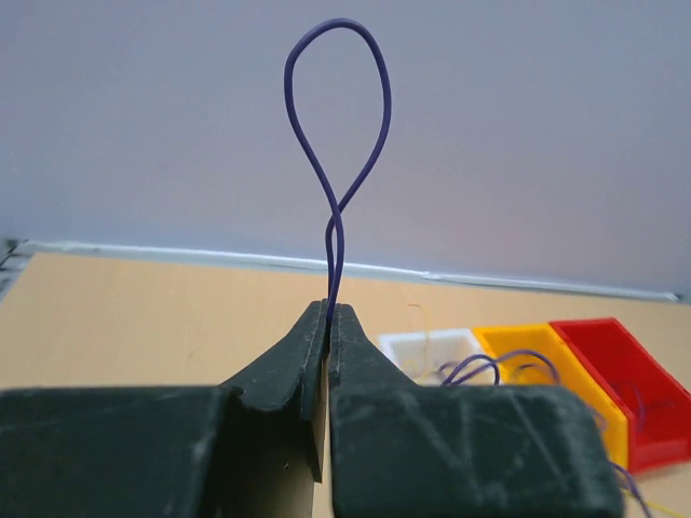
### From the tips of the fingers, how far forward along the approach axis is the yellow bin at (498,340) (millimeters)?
168

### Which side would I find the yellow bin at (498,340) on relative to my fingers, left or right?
right

